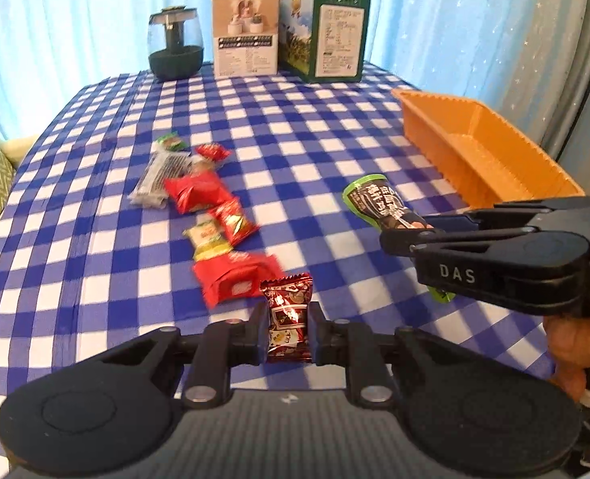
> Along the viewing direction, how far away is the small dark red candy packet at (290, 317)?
5.9 inches
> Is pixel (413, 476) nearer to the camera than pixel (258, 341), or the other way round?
pixel (413, 476)
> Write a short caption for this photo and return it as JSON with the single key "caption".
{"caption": "A gripper reaches toward small wrapped packets on a checkered tablecloth"}
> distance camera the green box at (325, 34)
18.5 inches
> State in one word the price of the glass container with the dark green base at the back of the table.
Unknown
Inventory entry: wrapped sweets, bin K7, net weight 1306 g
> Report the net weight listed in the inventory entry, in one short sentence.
The net weight listed is 1306 g.
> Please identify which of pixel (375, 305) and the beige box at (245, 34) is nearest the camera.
pixel (375, 305)
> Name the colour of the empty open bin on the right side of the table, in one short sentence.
The bin is orange.
